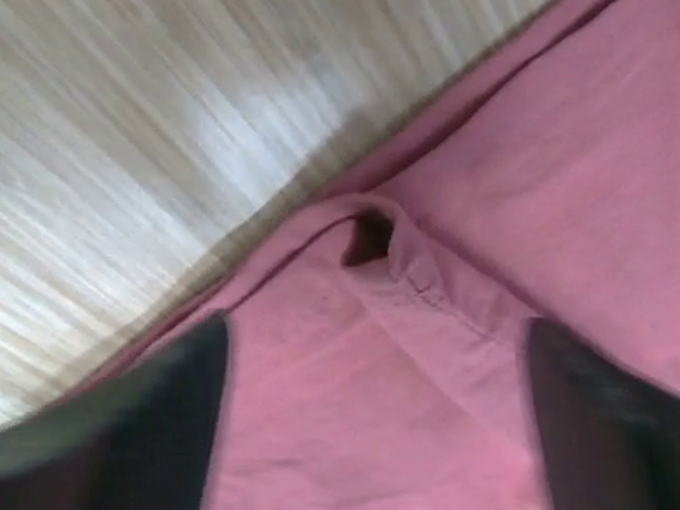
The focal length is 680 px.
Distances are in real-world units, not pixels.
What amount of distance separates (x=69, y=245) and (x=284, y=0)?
0.075m

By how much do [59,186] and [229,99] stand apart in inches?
1.65

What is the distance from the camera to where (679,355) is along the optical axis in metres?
0.245

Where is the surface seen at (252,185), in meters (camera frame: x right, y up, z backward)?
(-0.020, 0.016, -0.160)

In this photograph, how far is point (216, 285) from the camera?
17.7cm

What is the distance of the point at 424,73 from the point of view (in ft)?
0.493

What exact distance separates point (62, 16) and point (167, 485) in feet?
0.283

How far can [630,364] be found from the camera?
241mm

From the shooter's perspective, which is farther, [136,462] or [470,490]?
[470,490]

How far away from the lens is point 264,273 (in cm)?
17.4

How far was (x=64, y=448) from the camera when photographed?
0.257ft

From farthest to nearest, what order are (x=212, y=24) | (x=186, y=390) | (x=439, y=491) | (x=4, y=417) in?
(x=439, y=491), (x=4, y=417), (x=212, y=24), (x=186, y=390)

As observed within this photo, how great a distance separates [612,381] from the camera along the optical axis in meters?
0.099

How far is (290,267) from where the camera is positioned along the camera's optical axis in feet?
0.569

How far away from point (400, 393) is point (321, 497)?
55 mm

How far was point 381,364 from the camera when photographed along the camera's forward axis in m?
0.206

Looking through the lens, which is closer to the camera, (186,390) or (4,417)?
(186,390)

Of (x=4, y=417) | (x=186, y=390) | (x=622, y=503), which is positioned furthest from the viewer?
(x=4, y=417)

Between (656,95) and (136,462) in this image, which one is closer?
(136,462)

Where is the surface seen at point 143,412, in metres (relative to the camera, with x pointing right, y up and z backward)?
(-0.026, -0.021, -0.094)

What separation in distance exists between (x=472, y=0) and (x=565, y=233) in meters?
0.078

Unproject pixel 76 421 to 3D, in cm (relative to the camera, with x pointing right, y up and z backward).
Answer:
(-3.3, -2.1, -8.9)

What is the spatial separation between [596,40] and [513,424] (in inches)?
5.32
